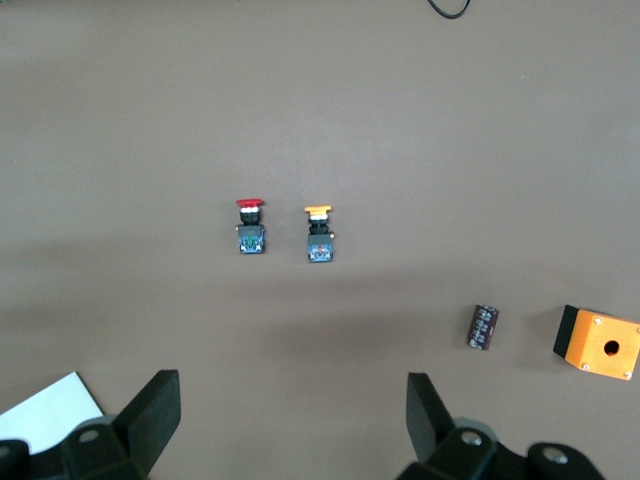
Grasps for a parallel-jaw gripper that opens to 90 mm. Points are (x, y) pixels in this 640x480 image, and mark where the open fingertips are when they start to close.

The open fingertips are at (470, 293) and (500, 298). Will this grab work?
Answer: No

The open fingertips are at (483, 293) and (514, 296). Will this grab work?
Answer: No

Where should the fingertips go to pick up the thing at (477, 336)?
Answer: [[458, 319], [504, 326]]

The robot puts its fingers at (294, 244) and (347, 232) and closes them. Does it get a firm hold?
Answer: Yes

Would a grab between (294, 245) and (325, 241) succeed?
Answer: No

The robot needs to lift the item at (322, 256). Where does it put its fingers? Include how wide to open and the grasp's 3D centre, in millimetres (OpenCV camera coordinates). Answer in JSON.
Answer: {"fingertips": [[301, 234], [339, 231]], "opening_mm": 56, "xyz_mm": [-3, -12, 574]}

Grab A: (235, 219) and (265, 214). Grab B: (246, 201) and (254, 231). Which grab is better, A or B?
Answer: A

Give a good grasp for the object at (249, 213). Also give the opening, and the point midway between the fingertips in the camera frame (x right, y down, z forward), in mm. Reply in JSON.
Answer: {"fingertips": [[233, 227], [271, 224]], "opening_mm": 58, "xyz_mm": [-104, -23, 576]}

